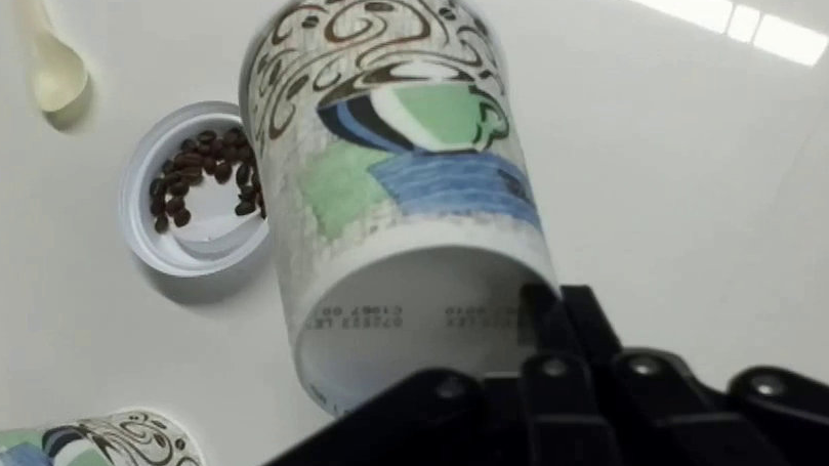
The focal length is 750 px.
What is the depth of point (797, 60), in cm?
33.8
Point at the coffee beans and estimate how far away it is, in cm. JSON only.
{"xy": [189, 163], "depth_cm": 40.0}
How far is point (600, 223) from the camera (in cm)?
34.3
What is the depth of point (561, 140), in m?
0.357
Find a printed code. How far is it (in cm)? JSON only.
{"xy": [358, 315], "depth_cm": 16.4}
